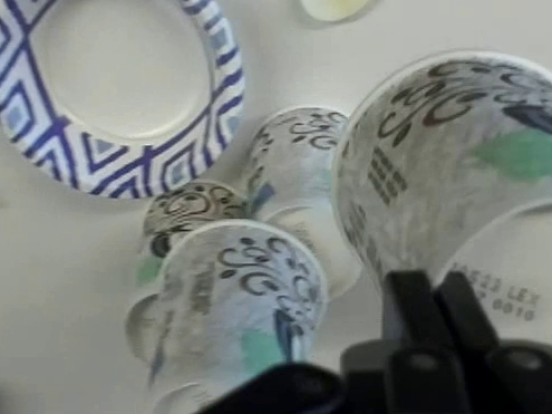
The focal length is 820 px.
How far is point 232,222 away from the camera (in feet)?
1.367

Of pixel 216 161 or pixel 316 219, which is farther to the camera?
pixel 216 161

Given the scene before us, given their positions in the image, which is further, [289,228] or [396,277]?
[289,228]

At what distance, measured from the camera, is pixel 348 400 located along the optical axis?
0.124 m

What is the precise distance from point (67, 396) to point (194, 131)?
254 millimetres

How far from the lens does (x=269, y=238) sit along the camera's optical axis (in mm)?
413

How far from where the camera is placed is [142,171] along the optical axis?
1.669 feet

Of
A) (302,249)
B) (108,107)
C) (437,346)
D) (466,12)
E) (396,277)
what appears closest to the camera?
(437,346)

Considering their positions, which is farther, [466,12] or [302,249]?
[466,12]

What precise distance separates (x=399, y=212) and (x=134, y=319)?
294 millimetres

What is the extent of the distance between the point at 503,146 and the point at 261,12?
32.3cm

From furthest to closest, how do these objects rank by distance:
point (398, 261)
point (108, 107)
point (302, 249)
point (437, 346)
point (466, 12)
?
point (108, 107) → point (466, 12) → point (302, 249) → point (398, 261) → point (437, 346)

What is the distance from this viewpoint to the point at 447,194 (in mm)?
180

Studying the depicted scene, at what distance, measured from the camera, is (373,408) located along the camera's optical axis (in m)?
0.123

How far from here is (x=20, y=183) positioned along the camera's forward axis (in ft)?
1.794

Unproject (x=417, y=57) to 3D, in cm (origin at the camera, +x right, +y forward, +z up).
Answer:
(8.4, 48.9, 8.9)

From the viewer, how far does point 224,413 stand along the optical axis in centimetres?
11.3

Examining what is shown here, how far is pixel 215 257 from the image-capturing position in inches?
15.56

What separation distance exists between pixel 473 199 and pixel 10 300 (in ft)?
1.582

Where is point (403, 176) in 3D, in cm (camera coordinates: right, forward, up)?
(3.1, 19.8, 0.7)

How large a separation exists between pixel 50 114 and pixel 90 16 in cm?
6.6

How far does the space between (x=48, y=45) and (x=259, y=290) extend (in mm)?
226

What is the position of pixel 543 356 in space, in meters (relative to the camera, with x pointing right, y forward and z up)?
(0.043, 0.129, -0.024)
